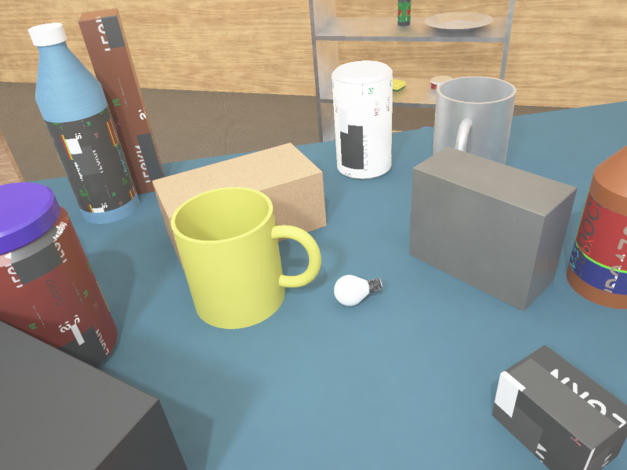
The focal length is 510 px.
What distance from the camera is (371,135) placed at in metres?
0.567

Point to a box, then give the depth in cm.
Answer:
[122,95], 55.0 cm

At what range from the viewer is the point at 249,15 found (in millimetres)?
2546

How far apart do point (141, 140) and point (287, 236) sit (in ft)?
0.909

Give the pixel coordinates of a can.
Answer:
[363, 118]

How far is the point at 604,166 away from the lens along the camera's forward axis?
14.90 inches

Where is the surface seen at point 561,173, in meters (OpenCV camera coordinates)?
(0.282, -0.070, 0.581)

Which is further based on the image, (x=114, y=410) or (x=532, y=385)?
(x=532, y=385)

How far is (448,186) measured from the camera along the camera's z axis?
41.0 centimetres

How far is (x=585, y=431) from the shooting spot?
277 mm

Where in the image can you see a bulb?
[355,289]

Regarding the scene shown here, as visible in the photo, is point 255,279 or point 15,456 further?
point 255,279

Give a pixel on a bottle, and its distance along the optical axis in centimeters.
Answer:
(81, 129), 50.8 centimeters

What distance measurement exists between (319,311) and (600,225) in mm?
227

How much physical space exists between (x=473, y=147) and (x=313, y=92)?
2.261m

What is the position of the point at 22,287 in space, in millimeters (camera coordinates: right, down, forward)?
(-187, 34, 328)

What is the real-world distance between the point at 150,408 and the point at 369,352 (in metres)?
0.188

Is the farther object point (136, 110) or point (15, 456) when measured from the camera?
point (136, 110)

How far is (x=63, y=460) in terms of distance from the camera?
226mm

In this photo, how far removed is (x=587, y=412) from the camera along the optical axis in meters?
0.286

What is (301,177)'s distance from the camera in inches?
19.21
